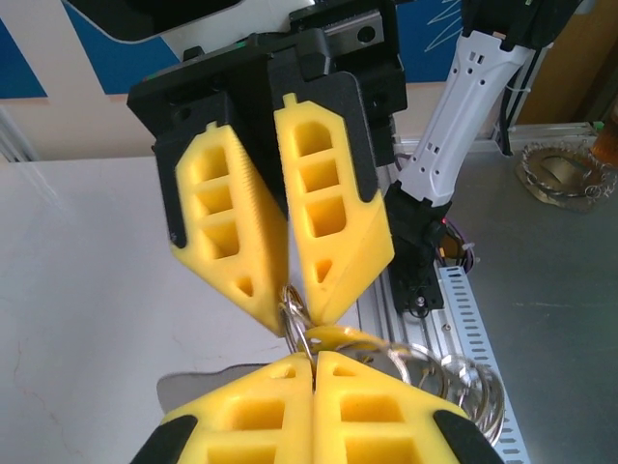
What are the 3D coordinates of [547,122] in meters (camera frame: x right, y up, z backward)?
(0.637, 0.291, -1.005)

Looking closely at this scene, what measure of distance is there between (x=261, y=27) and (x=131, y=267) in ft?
1.879

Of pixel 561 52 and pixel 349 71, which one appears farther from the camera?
pixel 561 52

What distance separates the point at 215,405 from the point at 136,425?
487 millimetres

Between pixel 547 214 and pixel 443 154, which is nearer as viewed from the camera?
pixel 443 154

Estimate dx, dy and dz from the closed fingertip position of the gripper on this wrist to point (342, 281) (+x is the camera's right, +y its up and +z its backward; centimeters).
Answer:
(0.7, 2.2, -0.7)

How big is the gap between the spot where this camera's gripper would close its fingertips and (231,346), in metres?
0.462

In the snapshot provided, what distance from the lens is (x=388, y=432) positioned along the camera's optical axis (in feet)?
0.195

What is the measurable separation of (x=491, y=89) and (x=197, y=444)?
0.443 m

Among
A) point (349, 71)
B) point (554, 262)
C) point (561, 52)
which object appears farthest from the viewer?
point (561, 52)

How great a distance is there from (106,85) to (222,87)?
726 mm

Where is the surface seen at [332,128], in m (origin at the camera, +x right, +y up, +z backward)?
(0.006, 0.029, -0.105)

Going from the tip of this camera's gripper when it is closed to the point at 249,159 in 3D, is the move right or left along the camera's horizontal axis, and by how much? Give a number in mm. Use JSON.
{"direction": "left", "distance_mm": 21}

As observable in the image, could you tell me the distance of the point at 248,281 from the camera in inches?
4.25

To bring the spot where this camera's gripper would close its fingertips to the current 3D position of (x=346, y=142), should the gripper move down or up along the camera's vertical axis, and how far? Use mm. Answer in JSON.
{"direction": "up", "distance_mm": 59}

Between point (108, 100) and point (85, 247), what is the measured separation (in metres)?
0.299

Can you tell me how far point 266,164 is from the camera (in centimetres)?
15.4

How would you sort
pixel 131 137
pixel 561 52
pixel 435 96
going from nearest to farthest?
pixel 435 96, pixel 131 137, pixel 561 52

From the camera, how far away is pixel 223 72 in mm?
122

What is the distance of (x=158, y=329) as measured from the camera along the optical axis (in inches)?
21.49

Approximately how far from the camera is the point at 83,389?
494mm

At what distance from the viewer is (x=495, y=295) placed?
564mm

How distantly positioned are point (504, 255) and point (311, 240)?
59.9 cm

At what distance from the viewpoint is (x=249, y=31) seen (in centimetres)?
13.2

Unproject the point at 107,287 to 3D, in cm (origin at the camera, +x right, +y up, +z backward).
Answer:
(-31.8, -8.8, -59.4)

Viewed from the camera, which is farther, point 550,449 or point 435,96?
point 435,96

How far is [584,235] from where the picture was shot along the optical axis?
0.630 m
